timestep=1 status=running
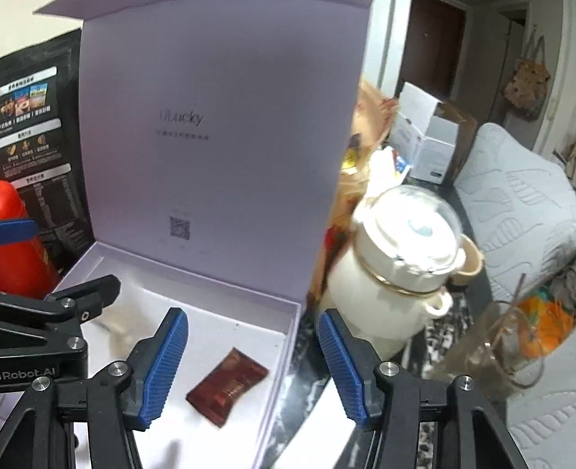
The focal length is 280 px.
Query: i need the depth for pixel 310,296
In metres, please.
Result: 0.251 m
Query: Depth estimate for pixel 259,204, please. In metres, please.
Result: 0.189 m
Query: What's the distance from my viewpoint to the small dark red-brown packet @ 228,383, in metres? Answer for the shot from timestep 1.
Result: 0.210 m
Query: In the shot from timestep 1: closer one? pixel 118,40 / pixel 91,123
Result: pixel 118,40
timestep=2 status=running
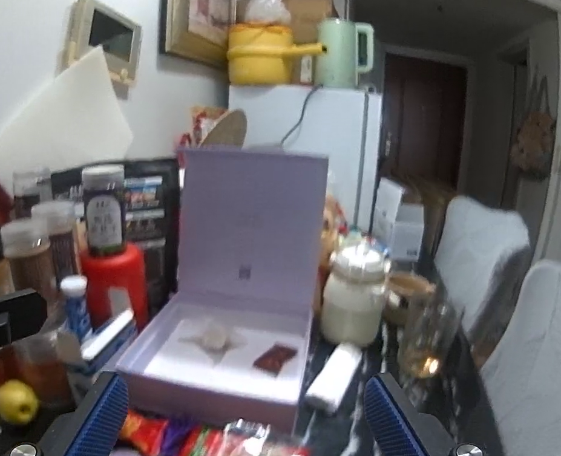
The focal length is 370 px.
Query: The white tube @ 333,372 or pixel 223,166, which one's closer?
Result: the white tube @ 333,372
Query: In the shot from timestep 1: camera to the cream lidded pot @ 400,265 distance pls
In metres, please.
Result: 0.161 m
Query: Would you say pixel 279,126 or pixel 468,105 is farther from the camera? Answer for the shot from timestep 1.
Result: pixel 468,105
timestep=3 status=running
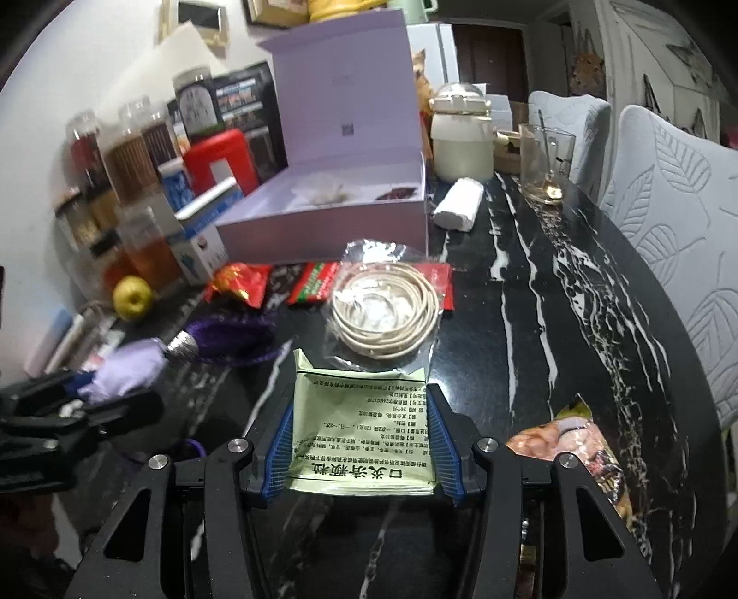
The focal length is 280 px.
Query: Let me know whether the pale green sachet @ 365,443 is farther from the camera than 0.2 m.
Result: no
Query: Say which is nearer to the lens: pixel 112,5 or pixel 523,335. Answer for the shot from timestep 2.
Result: pixel 523,335
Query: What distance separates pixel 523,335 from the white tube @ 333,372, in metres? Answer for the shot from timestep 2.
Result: 0.312 m
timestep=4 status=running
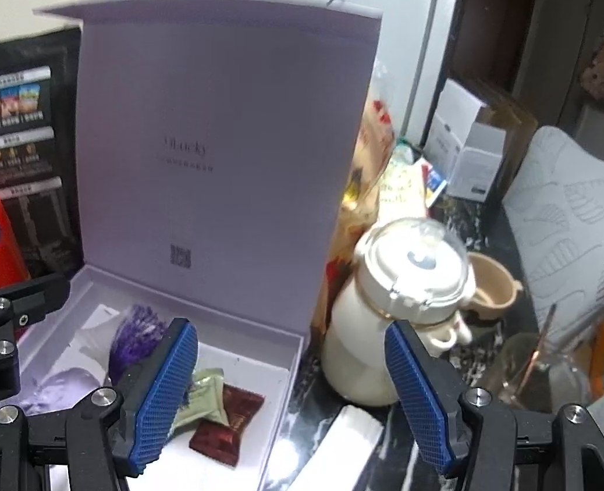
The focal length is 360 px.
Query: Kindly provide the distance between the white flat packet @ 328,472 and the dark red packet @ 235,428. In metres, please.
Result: 0.080 m
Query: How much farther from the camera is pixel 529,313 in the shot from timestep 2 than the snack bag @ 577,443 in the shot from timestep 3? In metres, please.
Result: 0.395 m
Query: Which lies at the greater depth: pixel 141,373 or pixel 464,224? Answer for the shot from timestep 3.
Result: pixel 464,224
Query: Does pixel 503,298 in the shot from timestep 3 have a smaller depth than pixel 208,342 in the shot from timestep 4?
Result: yes
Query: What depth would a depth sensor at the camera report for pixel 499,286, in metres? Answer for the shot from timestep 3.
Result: 0.212 m
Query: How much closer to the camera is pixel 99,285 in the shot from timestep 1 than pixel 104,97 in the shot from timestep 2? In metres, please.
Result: 0.544 m
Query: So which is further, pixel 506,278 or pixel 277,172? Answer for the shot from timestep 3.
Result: pixel 277,172
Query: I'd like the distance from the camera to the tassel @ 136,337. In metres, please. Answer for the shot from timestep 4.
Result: 0.263 m
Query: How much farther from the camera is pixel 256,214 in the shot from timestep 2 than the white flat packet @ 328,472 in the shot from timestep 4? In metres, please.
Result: 0.331 m
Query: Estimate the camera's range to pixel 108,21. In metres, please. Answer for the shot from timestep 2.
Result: 0.624 m
